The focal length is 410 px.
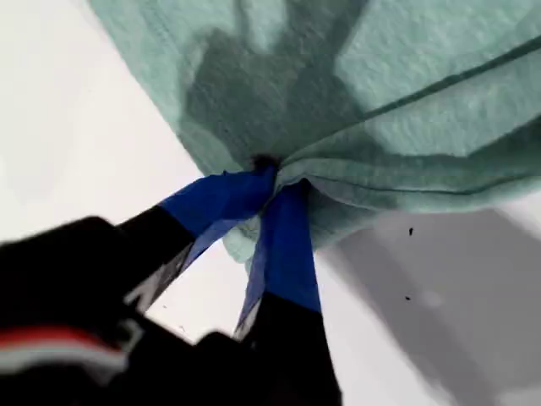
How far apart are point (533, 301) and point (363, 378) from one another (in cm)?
8.9

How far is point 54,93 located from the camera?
18.0 cm

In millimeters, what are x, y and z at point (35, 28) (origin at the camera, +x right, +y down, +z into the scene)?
(-91, -69, 165)

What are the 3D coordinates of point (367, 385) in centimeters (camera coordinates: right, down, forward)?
(4.8, 8.7, 19.9)

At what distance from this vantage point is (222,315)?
0.721ft

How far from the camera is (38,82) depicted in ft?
0.593

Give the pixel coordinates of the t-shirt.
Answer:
(406, 51)

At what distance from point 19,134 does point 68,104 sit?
0.148 ft

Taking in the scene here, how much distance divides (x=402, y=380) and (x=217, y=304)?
95mm

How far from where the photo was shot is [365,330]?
18.0 cm

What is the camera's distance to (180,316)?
0.782ft

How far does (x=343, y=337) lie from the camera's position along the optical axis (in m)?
0.189

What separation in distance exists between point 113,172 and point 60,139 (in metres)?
0.030

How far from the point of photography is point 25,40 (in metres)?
0.170

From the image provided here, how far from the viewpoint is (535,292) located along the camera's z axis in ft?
0.443
